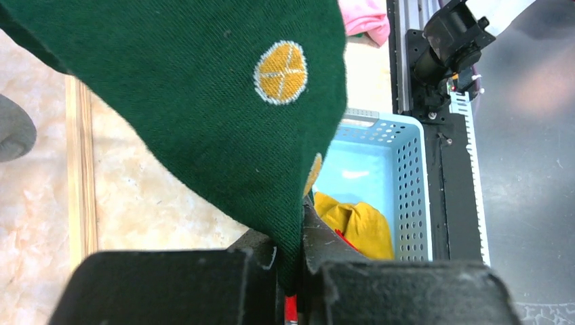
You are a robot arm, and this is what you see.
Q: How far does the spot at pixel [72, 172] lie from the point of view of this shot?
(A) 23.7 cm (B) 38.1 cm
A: (B)
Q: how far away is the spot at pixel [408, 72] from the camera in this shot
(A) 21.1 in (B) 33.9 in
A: (A)
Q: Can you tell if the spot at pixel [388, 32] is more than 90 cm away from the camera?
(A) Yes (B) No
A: (B)
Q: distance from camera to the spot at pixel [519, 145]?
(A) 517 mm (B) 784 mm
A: (A)
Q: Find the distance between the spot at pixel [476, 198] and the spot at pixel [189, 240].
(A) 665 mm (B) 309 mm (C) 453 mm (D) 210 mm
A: (C)
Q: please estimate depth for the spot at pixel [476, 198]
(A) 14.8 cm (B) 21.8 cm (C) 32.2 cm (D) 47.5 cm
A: (D)
